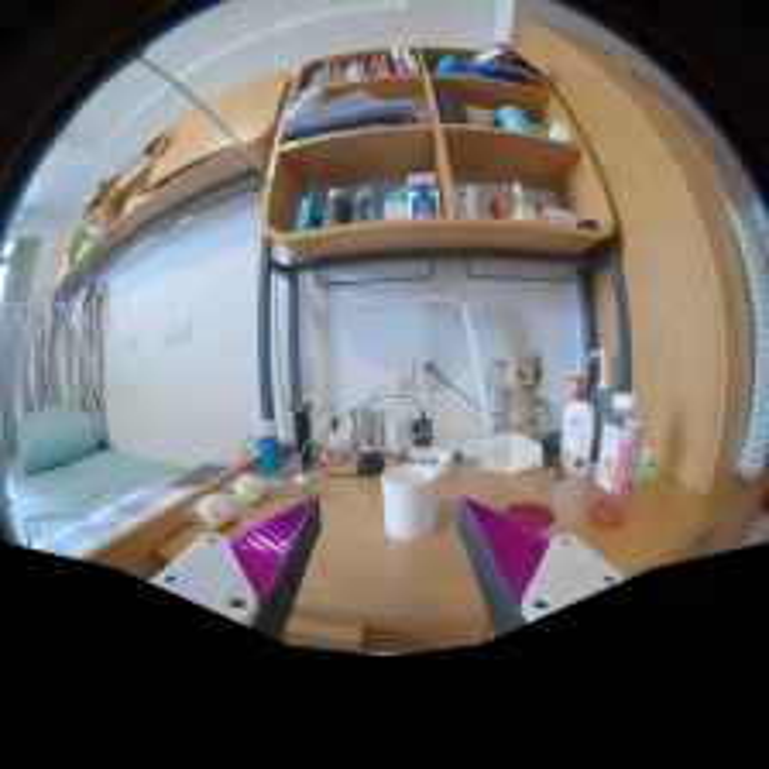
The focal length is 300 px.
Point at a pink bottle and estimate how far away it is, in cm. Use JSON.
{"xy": [619, 444], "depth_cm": 28.3}
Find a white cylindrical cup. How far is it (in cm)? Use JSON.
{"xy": [410, 502], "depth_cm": 35.5}
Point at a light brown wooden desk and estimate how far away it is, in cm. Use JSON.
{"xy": [362, 578], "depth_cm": 28.7}
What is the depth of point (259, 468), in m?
0.589
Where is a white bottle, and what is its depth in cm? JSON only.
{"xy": [578, 437], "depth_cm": 53.0}
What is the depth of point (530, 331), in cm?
74.5
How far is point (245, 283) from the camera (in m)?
0.853
